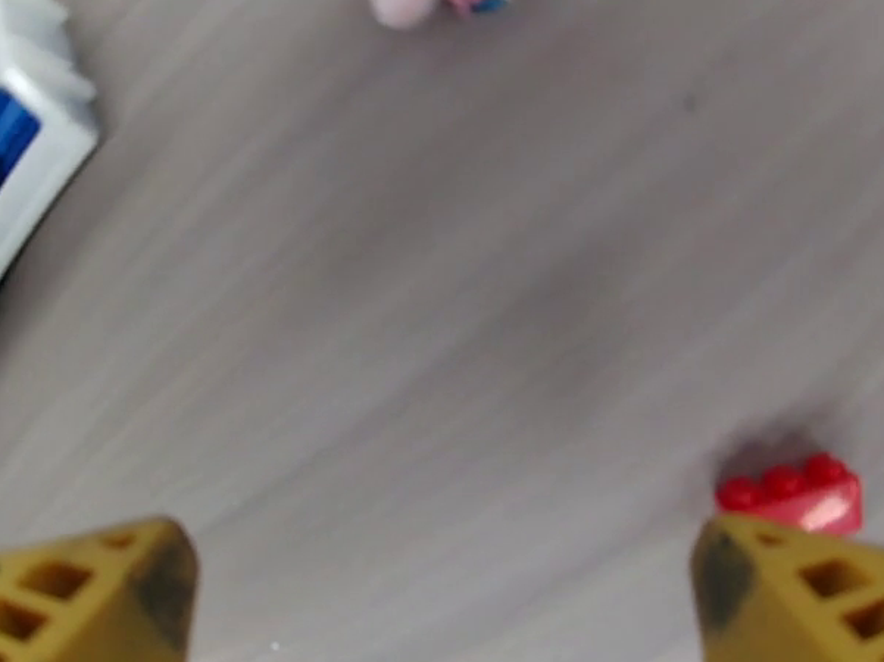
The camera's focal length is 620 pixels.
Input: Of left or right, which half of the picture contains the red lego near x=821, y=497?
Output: Right.
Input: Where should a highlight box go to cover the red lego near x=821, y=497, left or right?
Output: Right.
